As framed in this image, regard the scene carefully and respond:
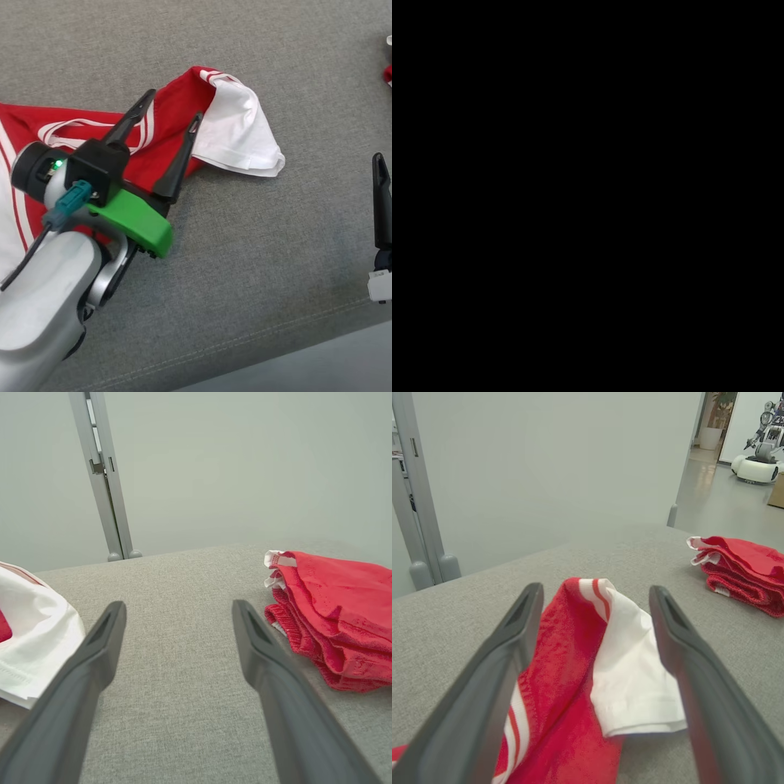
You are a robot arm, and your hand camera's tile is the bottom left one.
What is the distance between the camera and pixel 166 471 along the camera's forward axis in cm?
71.2

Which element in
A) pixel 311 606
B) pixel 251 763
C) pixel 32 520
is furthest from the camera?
pixel 32 520

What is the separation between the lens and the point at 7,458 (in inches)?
24.61

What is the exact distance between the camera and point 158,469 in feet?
2.32

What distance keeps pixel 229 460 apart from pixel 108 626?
0.74 m

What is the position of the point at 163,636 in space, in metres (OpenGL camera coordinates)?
(-0.034, -0.050, -0.277)

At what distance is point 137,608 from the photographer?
31.9 centimetres

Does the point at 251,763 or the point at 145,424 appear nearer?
the point at 251,763

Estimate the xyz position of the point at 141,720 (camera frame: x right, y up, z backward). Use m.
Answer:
(-0.042, -0.101, -0.202)

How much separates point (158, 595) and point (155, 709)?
161 millimetres

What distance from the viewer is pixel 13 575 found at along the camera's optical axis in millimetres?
201

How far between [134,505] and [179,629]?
0.56 metres

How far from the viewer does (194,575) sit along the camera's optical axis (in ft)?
1.27

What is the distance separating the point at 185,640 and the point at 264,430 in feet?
2.16

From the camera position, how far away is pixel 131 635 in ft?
0.92

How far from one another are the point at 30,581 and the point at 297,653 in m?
0.23

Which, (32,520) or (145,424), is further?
(32,520)

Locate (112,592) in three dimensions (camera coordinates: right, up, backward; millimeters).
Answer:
(-112, -7, -354)

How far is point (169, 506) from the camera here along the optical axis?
0.76 m

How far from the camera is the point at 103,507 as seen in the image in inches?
28.91

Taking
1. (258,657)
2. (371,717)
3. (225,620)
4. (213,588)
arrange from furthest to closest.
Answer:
(213,588), (225,620), (371,717), (258,657)

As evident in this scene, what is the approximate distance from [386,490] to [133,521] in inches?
30.15

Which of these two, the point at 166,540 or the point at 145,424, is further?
the point at 166,540
